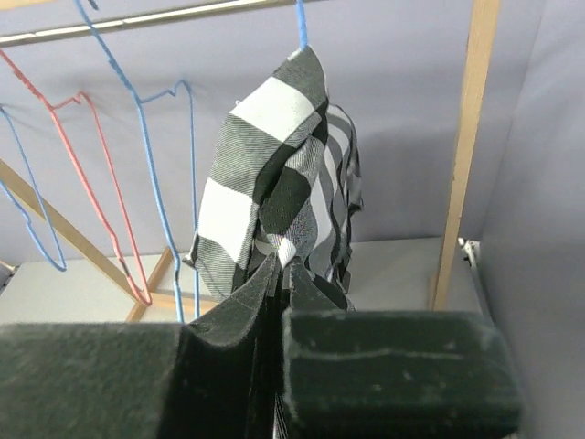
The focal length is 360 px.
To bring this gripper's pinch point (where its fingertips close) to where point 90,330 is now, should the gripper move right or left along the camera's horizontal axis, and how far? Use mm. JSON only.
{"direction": "left", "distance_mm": 16}

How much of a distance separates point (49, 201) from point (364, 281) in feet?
2.223

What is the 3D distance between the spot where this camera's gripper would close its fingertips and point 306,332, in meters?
0.117

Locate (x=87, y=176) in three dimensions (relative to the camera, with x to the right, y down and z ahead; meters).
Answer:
(-0.411, -0.079, 0.690)

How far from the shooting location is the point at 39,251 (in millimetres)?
919

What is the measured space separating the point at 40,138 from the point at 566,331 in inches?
32.58

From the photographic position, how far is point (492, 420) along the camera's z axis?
28 millimetres

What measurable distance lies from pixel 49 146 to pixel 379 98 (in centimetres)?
57.3

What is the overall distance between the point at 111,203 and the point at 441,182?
657 mm

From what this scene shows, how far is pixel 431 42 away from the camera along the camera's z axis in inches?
17.42

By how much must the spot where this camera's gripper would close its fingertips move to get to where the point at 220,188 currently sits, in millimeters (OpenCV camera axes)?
(-34, -30, 19)

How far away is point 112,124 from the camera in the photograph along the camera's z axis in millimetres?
587

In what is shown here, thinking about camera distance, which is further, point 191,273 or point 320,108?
point 191,273

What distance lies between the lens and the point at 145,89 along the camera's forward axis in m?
0.529

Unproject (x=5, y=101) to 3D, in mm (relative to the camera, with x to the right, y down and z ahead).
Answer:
(-464, -183, 561)

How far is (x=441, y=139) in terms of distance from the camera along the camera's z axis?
55.5 centimetres

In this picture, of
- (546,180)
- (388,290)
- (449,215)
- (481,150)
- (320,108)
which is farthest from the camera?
(388,290)

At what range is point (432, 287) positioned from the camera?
2.219 feet

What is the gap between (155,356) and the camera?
0.032 metres

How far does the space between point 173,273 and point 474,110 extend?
749 mm

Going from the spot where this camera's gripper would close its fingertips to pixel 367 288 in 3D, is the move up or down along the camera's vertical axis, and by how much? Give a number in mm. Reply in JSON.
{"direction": "down", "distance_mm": 123}

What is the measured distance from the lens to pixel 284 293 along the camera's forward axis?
9.9 cm

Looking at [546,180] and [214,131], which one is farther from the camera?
[214,131]

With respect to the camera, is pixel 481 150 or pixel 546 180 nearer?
pixel 546 180

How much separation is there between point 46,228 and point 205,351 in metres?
0.984

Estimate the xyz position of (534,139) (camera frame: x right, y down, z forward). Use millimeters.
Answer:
(299, -99, 453)

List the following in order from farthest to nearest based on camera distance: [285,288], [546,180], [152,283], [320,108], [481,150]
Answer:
[152,283] → [481,150] → [546,180] → [320,108] → [285,288]
